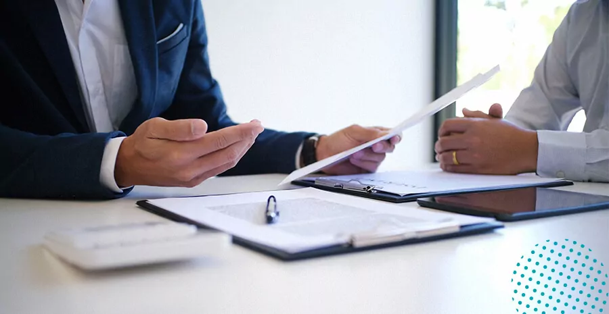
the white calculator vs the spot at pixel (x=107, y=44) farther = the spot at pixel (x=107, y=44)
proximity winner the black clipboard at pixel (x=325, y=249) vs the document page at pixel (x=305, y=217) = the black clipboard
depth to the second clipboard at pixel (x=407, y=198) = 41in
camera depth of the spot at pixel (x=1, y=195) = 45in
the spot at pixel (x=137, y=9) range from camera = 56in
